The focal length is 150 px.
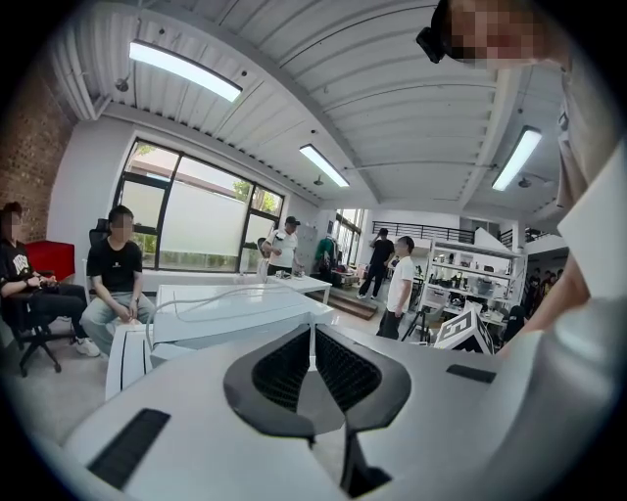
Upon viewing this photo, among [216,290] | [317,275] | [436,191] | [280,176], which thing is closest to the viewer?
[216,290]

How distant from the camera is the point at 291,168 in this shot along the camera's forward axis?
301.9 centimetres

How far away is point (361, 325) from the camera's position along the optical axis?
269.6cm

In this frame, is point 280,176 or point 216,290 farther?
point 280,176

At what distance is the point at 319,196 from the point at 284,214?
54.25 inches

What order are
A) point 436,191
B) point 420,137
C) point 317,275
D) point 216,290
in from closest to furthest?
point 216,290 < point 420,137 < point 436,191 < point 317,275

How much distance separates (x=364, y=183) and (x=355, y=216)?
2.497 m

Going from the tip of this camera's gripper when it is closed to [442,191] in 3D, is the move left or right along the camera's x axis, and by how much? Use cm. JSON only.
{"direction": "right", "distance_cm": 269.6}

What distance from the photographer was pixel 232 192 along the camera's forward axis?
2.932 meters

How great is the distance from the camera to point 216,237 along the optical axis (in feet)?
9.256

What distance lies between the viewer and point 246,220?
3.288 metres

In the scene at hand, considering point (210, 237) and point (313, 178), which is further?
point (313, 178)

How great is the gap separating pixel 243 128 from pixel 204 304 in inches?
106.69

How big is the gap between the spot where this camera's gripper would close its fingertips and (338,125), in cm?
232.1

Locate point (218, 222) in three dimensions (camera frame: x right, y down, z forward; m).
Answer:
(-2.022, -0.637, 2.818)

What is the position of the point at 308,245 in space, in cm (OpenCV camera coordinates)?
(-15.6, -19.9, 405.9)

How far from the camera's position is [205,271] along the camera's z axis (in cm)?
274.0

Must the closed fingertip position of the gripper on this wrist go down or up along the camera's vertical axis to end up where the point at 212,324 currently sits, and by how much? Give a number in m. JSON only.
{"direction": "down", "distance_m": 0.093}

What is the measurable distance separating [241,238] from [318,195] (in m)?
2.621

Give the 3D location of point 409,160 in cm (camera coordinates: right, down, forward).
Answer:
(154.7, -147.5, 191.2)

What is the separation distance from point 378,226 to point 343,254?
6.378ft

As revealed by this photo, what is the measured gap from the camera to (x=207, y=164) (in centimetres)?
234.2

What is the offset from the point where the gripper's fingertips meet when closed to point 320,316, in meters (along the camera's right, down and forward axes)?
(0.013, 0.134, 0.299)

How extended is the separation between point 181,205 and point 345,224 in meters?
4.606

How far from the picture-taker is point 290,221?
7.053 feet

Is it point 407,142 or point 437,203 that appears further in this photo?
point 437,203

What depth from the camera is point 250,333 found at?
10.90 inches
